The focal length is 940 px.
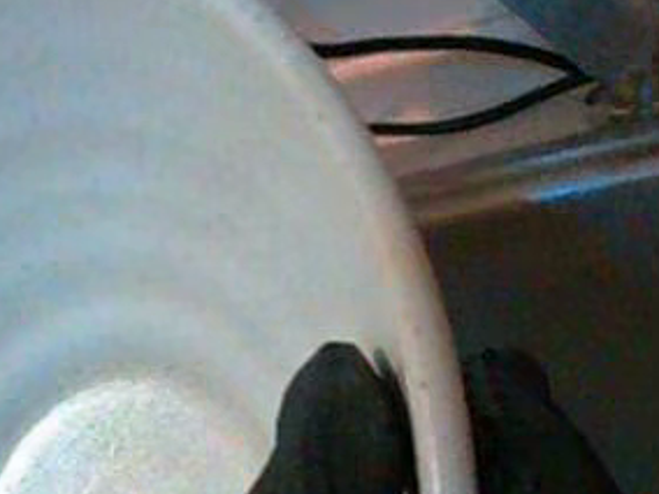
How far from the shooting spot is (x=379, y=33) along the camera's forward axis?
385 mm

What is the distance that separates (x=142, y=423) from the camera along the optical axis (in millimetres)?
140

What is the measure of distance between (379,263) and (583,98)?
290 mm

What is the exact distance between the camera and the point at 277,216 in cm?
11.4

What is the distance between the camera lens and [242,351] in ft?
0.421

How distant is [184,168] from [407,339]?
60 millimetres

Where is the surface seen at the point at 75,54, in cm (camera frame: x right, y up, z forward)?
(-3.4, 2.5, 12.6)

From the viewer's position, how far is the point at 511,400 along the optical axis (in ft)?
0.255

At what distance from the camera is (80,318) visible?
14.7cm

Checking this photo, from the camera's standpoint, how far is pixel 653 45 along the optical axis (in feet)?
1.006

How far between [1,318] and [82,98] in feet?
0.141

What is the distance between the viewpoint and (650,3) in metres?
0.312

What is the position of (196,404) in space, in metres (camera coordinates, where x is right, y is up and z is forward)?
(-0.020, -0.023, 0.135)

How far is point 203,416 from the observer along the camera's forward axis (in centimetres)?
13.4

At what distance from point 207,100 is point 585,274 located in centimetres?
22.4

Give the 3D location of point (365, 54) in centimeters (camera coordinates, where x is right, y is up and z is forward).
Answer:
(1.4, 7.8, 38.4)

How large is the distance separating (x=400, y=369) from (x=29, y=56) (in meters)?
0.079
